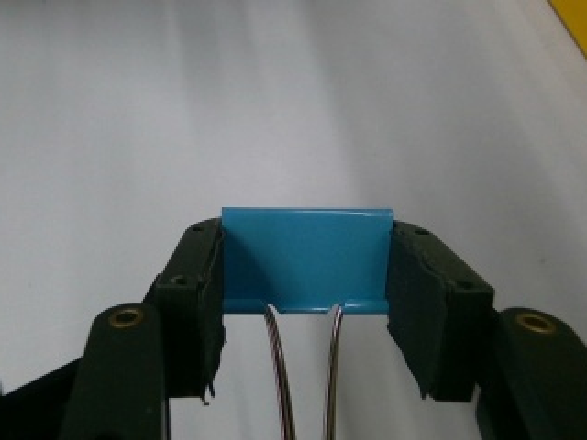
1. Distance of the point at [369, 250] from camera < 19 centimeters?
yes
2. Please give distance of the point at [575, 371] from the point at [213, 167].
16.1 centimeters
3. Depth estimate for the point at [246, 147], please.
19.2 centimeters
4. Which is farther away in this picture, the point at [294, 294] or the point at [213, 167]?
the point at [213, 167]
